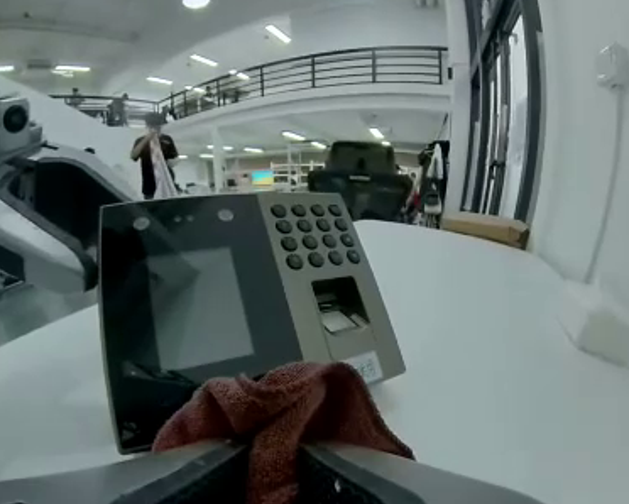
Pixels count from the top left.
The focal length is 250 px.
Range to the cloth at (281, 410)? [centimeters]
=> 8.5cm
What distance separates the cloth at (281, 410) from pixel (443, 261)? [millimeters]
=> 514mm
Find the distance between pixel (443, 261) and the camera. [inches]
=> 20.3in
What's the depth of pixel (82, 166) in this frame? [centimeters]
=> 13.5cm
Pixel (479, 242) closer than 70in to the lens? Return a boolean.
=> True
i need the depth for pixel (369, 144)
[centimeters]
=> 122.7cm
